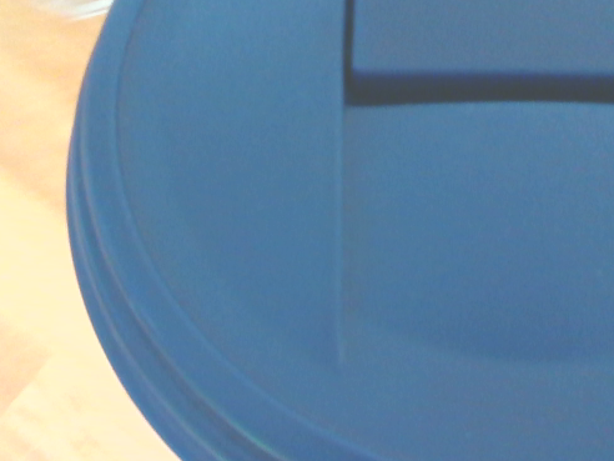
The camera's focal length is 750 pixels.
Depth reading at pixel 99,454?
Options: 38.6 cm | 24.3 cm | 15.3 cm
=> 38.6 cm
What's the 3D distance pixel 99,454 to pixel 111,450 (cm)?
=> 0.6 cm
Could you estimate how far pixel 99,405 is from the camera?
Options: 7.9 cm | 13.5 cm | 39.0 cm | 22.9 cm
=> 39.0 cm
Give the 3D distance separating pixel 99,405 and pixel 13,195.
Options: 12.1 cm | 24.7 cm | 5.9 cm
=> 12.1 cm
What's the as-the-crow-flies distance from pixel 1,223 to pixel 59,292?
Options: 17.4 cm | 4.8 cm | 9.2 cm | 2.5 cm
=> 4.8 cm
